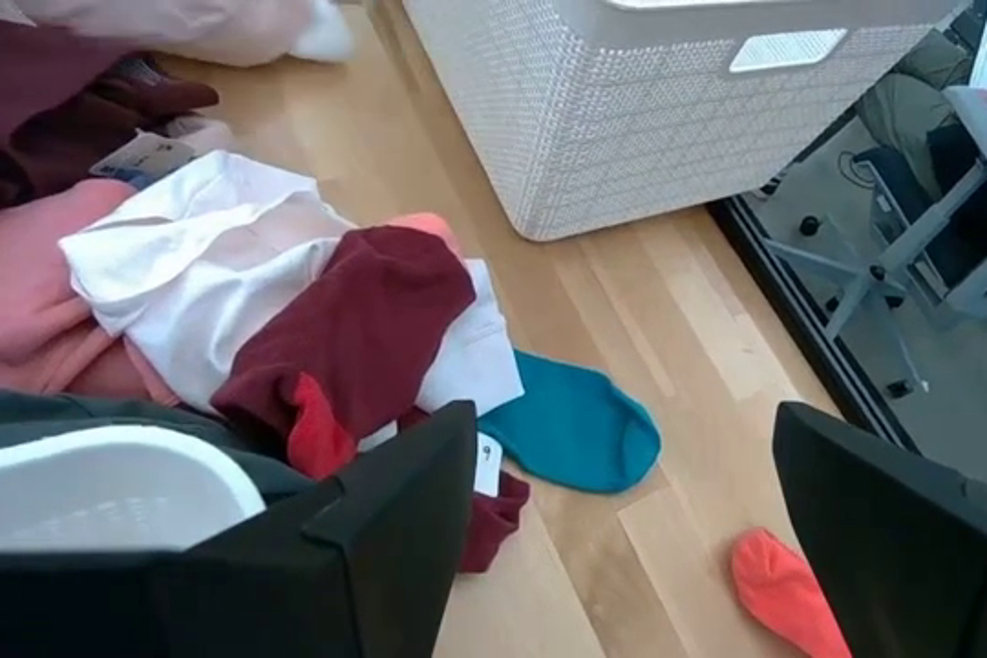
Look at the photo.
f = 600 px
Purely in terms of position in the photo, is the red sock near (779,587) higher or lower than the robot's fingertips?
The red sock near (779,587) is lower in the photo.
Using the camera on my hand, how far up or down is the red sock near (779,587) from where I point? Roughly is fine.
I'd say 22 cm down.
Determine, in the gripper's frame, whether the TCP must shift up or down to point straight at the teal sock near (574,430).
Move down.
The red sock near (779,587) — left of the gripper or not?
No
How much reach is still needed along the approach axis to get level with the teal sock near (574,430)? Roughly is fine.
About 25 cm along the axis.
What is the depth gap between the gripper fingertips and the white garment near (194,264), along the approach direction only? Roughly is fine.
Still 14 cm.
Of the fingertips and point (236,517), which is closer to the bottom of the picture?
Point (236,517) is closer to the bottom edge than the fingertips.
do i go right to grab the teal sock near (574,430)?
No
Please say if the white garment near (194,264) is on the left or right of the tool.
Confirmed: left.
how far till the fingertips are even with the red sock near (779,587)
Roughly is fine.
Close to 19 cm.
